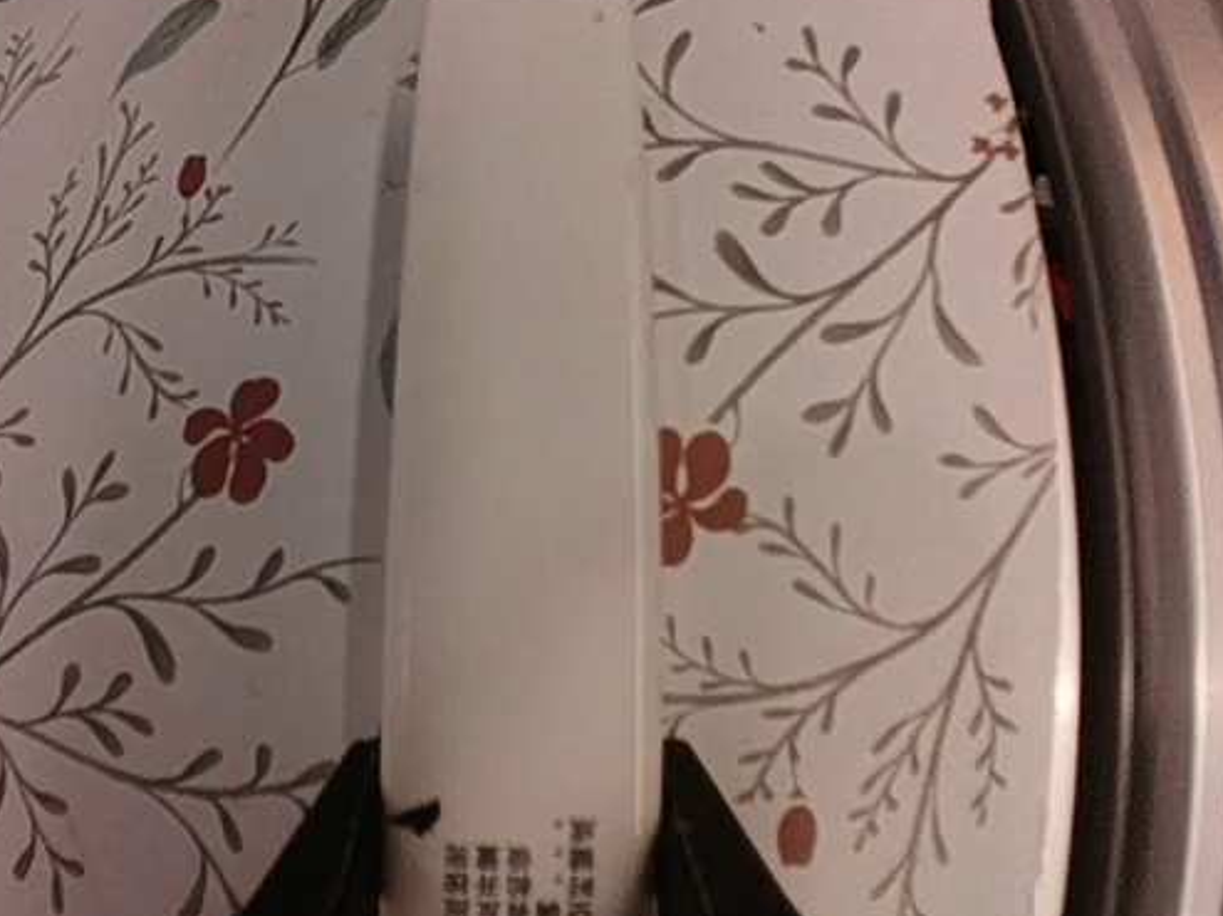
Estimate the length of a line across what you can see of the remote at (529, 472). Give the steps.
Physical span ≈ 2.7 cm
Edge pixels: (392, 472), (652, 472)
Span in pixels = 652 − 392 = 260 px
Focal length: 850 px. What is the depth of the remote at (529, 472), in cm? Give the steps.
Depth = focal length × physical span / span in pixels = 850 × 2.7 / 260 = 8.8 cm
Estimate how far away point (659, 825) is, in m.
0.075
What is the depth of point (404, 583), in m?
0.084
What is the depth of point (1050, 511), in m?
0.103
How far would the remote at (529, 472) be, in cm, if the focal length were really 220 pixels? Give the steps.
Depth = focal length × physical span / span in pixels = 220 × 2.7 / 260 = 2.3 cm
